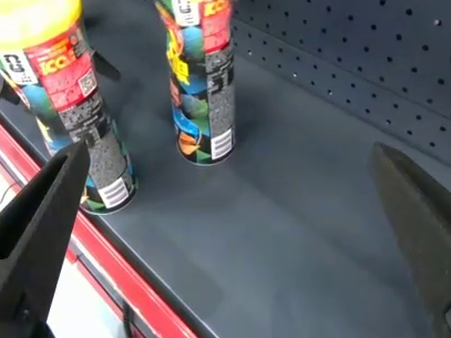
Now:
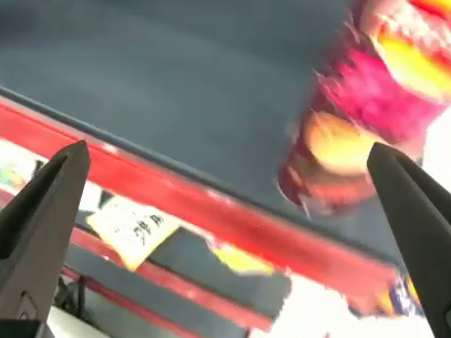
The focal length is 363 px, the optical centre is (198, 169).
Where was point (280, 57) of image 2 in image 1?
[418, 303]
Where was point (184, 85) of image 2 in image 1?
[305, 309]
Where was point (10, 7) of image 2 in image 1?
[164, 168]
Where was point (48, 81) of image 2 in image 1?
[178, 263]
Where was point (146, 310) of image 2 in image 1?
out of view
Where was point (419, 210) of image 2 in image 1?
on the gripper
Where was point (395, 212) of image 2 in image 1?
on the gripper
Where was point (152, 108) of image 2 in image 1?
[268, 328]
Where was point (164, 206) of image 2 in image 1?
out of view
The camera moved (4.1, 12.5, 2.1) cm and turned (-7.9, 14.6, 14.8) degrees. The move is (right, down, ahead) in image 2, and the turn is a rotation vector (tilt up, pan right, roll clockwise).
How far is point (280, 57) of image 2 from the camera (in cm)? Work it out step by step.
Same point in image 1: (418, 303)
Lens distortion: small
Corrected for the turn = (418, 303) rotated by (7.9, -14.6, -14.8) degrees = (319, 197)
Disparity in y = 197 - 57 = 140 px
Pixels from centre = 197 - 169 = 28 px
Depth = (focal length × move down - pixels from centre × move ahead) / disparity = (363 × 12.5 - 28 × 2.1) / 140 = (4537.5 - 58.8) / 140 = 4478.7 / 140 = 32.0 cm
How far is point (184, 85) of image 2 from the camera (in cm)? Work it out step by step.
Same point in image 1: (305, 309)
Lens distortion: small
Corrected for the turn = (305, 309) rotated by (7.9, -14.6, -14.8) degrees = (231, 232)
Disparity in y = 232 - 85 = 147 px
Pixels from centre = 232 - 169 = 63 px
Depth = (focal length × move down - pixels from centre × move ahead) / disparity = (363 × 12.5 - 63 × 2.1) / 147 = (4537.5 - 132.3) / 147 = 4405.2 / 147 = 30.0 cm
